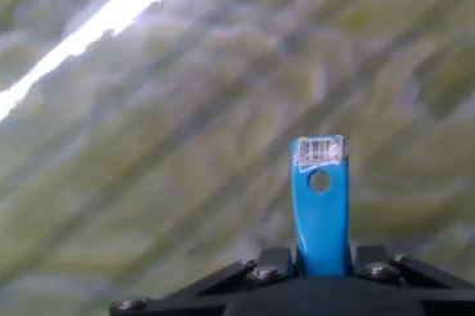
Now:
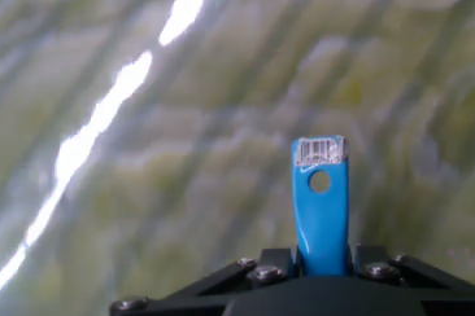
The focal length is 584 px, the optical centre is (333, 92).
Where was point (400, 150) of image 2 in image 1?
[385, 81]
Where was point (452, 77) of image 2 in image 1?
[454, 29]
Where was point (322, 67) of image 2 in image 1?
out of view
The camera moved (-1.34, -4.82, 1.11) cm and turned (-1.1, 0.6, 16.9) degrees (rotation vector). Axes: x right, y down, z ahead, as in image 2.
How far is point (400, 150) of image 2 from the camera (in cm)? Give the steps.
Same point in image 1: (385, 81)
Lens distortion: small
With the camera's turn undone = (385, 81) rotated by (1.1, -0.6, -16.9) degrees = (372, 56)
Parallax in y = 56 - 150 = -94 px
Pixels from centre = 56 - 92 = -36 px
Depth = (focal length * move down - pixels from centre * move ahead) / parallax = (584 * (-4.82) - (-36) * 1.11) / (-94) = (-2814.88 - (-39.96)) / (-94) = -2774.92 / (-94) = 29.5 cm
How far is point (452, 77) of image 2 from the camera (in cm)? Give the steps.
Same point in image 1: (454, 29)
Lens distortion: small
With the camera's turn undone = (454, 29) rotated by (1.1, -0.6, -16.9) degrees = (423, -14)
Parallax in y = -14 - 77 = -91 px
Pixels from centre = -14 - 92 = -106 px
Depth = (focal length * move down - pixels from centre * move ahead) / parallax = (584 * (-4.82) - (-106) * 1.11) / (-91) = (-2814.88 - (-117.66)) / (-91) = -2697.22 / (-91) = 29.6 cm
